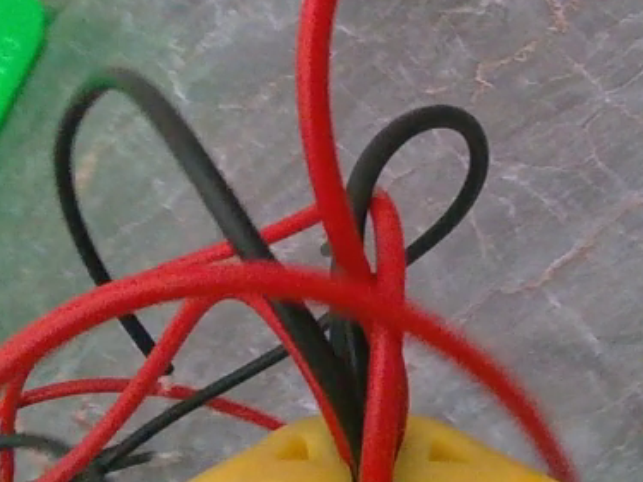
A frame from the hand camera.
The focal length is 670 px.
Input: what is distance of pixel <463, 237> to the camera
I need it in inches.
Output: It's about 7.9 inches away.
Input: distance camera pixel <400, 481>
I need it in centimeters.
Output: I'd say 7.4 centimeters.
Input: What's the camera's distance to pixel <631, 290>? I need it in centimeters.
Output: 17.0 centimeters or so.
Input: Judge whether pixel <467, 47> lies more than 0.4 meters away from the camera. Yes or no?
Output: No.
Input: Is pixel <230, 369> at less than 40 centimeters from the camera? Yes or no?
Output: Yes.
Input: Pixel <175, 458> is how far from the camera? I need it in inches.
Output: 9.4 inches from the camera.
